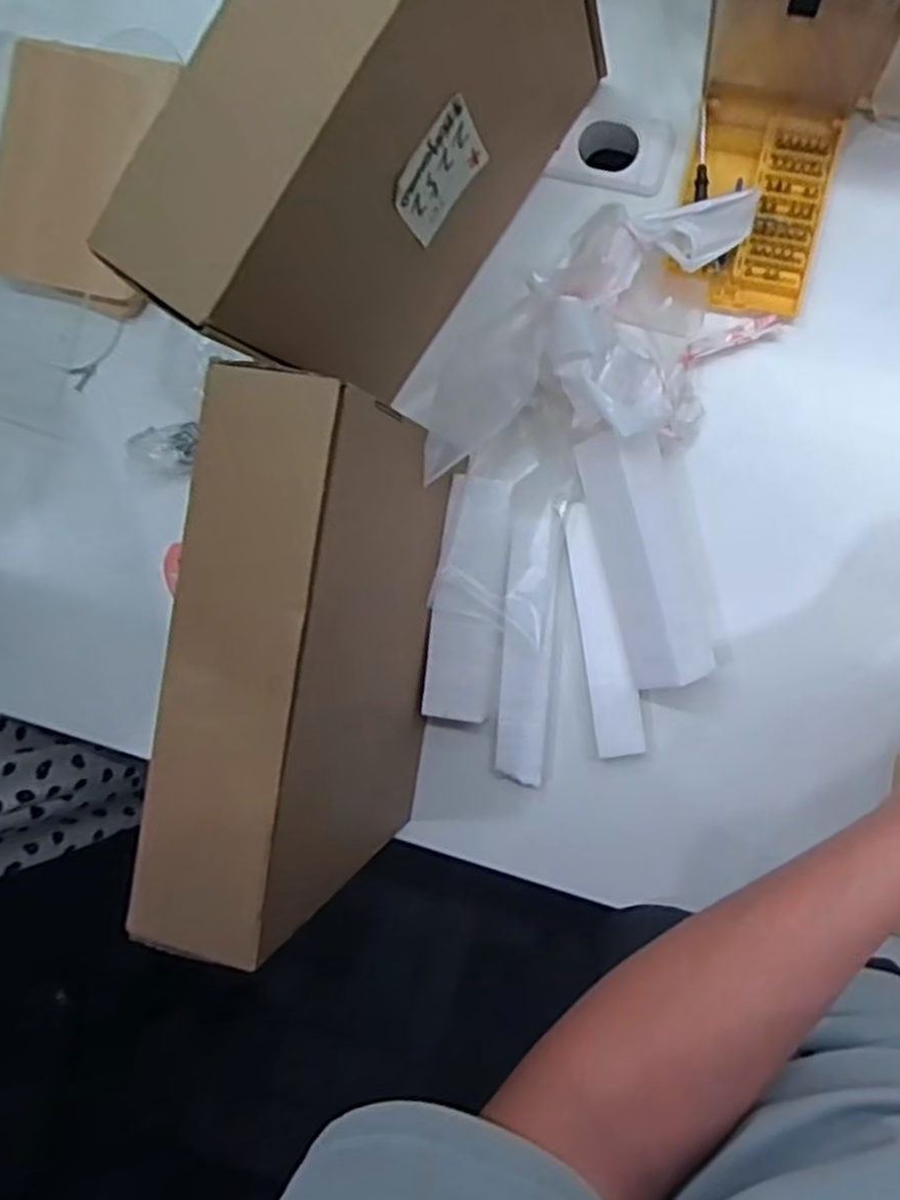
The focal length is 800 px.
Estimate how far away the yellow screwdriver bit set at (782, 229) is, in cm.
62.6
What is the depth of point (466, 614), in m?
0.65
